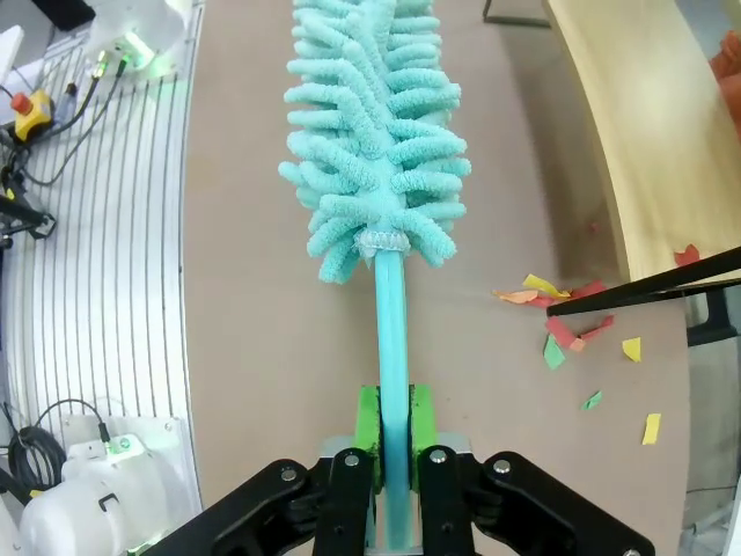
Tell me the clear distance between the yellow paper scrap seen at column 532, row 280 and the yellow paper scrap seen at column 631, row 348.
9.1 centimeters.
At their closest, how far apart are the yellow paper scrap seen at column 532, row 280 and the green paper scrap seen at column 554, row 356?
4.0 centimeters.
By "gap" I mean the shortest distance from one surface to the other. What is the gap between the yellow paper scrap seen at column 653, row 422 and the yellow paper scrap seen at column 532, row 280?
18.6 centimeters.
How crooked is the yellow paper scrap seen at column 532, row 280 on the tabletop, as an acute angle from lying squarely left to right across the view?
25 deg.
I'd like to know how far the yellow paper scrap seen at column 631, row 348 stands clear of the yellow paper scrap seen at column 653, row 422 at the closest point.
6.8 centimeters.
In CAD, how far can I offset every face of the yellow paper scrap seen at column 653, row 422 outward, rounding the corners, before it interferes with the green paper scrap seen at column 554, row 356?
14.1 centimeters.
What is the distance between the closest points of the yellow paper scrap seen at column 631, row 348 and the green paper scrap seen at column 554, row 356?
7.5 centimeters.
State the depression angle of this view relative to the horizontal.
81 deg.
